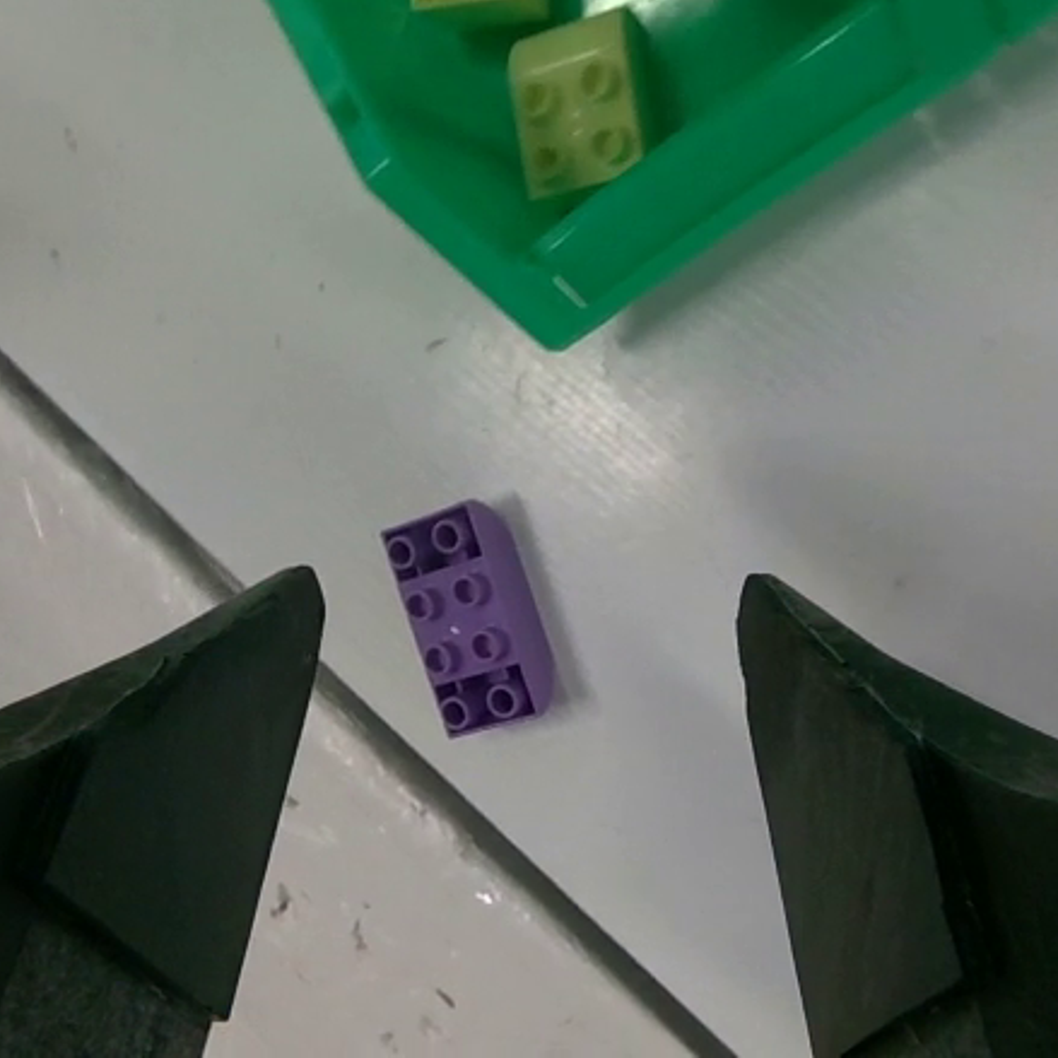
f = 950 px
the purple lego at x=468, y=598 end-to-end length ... 6 cm
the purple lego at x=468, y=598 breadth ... 4 cm
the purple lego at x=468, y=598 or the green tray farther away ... the purple lego
